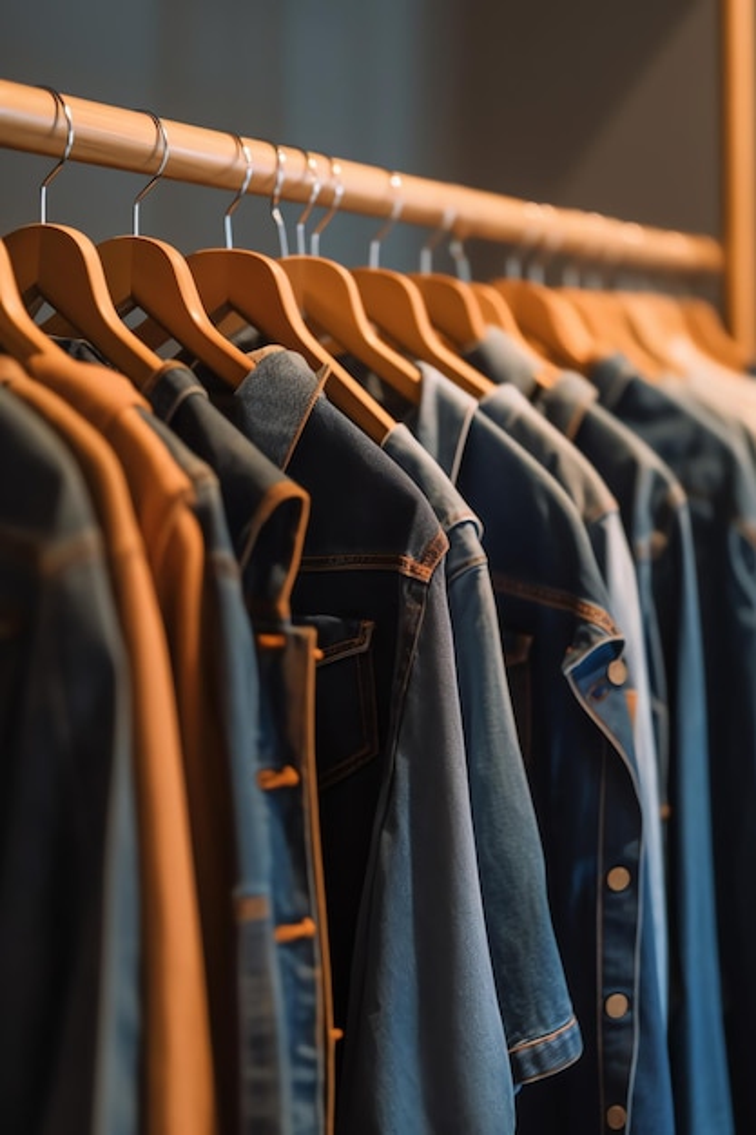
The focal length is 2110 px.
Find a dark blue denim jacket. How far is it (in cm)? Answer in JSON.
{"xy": [388, 776], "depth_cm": 154.3}
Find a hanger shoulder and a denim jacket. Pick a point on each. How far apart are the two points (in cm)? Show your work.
Hanger shoulder: pixel (280, 323), depth ≈ 168.9 cm
Denim jacket: pixel (497, 791), depth ≈ 161.4 cm
Difference in the image plane ≈ 40.5 cm
Depth difference = 168.9 − 161.4 = 7.5 cm
Distance = √(difference in the image plane² + depth difference²) = √(40.5² + 7.5²) = 41.2 cm
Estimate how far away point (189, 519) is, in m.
1.379
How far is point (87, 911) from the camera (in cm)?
129.3
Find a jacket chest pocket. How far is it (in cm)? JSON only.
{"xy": [343, 697], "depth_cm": 159.9}
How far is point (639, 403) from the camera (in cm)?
204.2
